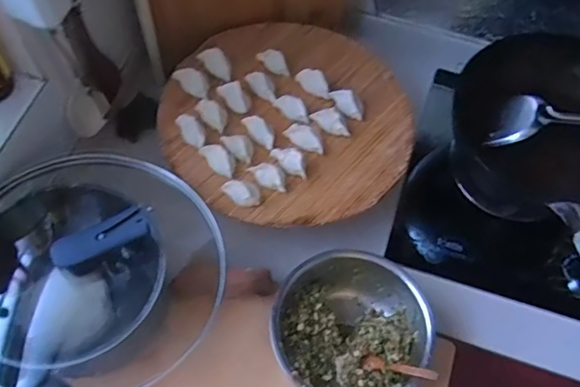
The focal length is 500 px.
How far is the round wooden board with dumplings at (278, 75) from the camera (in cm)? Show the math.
Edges: (156, 124), (414, 124)
Physical size ~ 39.4 cm
Size in the image = 414 - 156 = 258 px
Depth = focal length * physical size / size in the image = 500 * 39.4 / 258 = 76.4 cm
